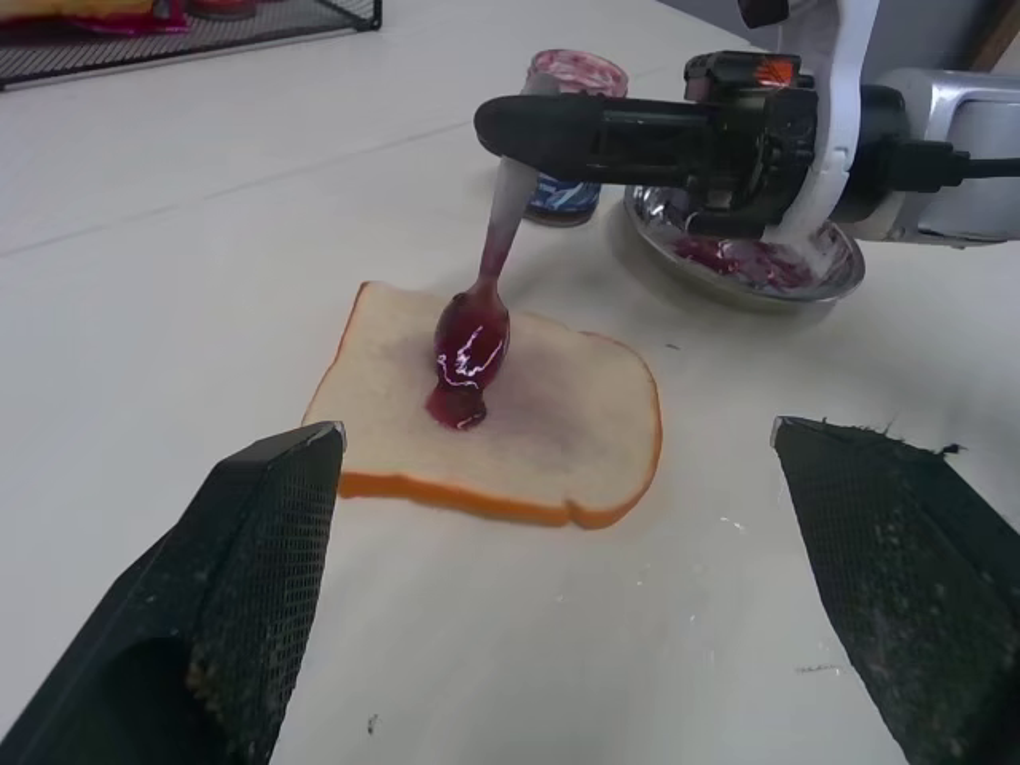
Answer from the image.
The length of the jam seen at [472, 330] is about 58 mm.
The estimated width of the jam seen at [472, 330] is 27 mm.
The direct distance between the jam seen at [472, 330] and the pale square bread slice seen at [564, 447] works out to 56 mm.
